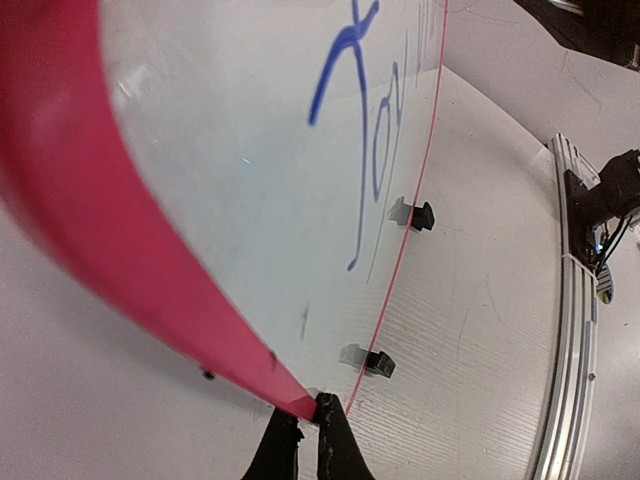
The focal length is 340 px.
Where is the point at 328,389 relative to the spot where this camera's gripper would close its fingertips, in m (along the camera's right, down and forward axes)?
(0.013, 0.069, 0.152)

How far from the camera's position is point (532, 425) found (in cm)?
28.4

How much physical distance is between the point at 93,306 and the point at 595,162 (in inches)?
34.66

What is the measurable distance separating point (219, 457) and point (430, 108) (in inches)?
18.83

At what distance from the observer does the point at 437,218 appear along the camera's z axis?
357 mm

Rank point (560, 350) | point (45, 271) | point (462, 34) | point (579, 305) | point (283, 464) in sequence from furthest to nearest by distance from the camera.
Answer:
point (462, 34) → point (579, 305) → point (560, 350) → point (45, 271) → point (283, 464)

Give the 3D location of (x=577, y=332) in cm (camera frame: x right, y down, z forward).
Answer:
(35.9, 13.3, 34.9)

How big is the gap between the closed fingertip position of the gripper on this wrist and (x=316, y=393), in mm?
162

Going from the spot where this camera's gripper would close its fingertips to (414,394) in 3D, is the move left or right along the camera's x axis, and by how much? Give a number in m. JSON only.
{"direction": "right", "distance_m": 0.089}

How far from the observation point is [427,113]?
1.425 feet

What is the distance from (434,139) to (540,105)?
34.0 centimetres

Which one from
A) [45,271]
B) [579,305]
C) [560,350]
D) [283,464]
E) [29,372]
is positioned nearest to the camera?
[283,464]

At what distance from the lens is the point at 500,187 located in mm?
426

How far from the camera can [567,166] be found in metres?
0.518

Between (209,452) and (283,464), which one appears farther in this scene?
(209,452)

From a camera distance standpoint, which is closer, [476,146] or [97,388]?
[97,388]

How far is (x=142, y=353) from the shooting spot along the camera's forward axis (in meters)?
0.218

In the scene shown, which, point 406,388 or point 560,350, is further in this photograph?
point 560,350

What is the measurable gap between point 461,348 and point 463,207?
169mm

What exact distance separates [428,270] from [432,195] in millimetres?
95

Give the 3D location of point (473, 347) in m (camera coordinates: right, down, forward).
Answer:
(0.163, 0.114, 0.303)

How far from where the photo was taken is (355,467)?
0.058 metres

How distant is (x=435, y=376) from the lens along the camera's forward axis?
0.913 feet

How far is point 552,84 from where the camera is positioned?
0.491 metres

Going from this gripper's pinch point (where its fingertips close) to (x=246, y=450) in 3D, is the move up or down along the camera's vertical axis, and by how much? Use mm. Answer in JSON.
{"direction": "down", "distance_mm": 106}

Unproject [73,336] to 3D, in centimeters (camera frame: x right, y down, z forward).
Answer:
(-17.8, 7.7, 20.5)

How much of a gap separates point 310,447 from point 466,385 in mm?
162
